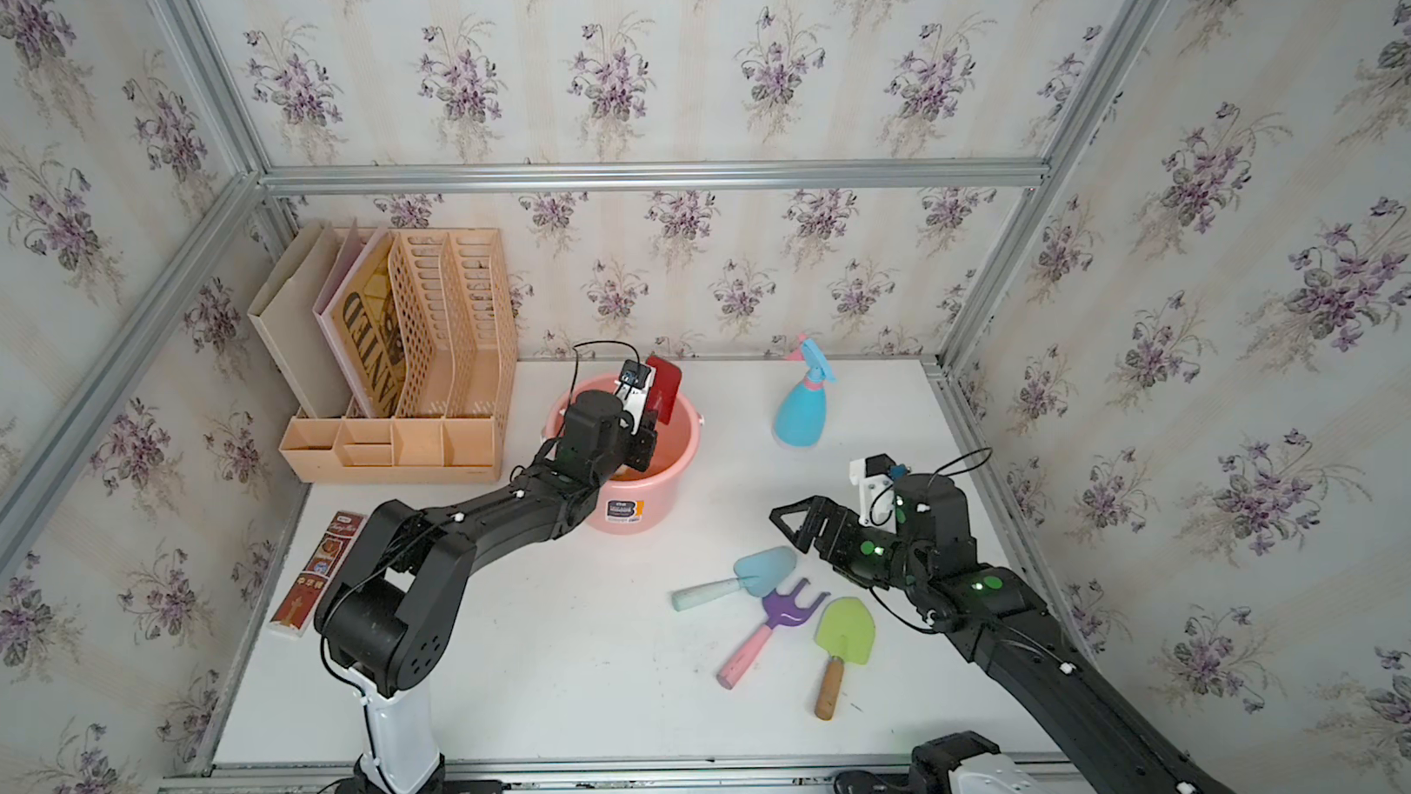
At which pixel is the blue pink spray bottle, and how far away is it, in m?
(801, 423), 1.100 m
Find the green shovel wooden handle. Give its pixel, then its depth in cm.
(845, 627), 88.9 cm
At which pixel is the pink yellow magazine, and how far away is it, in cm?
(358, 310), 94.3 cm
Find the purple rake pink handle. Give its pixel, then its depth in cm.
(778, 609), 91.0 cm
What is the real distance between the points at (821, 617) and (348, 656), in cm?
64.4
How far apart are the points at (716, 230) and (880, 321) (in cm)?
39.0
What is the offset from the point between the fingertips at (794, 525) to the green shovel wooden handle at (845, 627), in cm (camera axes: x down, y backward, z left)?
15.5, -7.8, -9.2
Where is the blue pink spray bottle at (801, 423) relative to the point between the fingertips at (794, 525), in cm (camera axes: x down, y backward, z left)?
-13.0, -28.9, -8.8
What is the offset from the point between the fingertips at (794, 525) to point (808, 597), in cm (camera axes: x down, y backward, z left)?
12.2, -10.6, -4.9
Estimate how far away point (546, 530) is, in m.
0.67
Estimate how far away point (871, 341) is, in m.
1.25
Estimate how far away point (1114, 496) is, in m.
0.90
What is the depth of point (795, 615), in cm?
89.0
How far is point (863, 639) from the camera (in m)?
0.88
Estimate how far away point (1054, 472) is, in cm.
102.5
